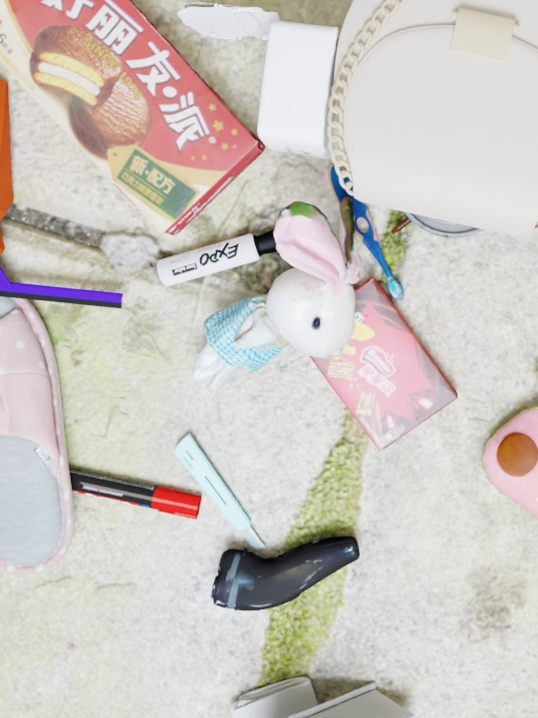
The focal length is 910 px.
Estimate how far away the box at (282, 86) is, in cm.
74.3
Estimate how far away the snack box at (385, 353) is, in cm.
82.6
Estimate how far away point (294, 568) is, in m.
0.816
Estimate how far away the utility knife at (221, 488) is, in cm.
85.0
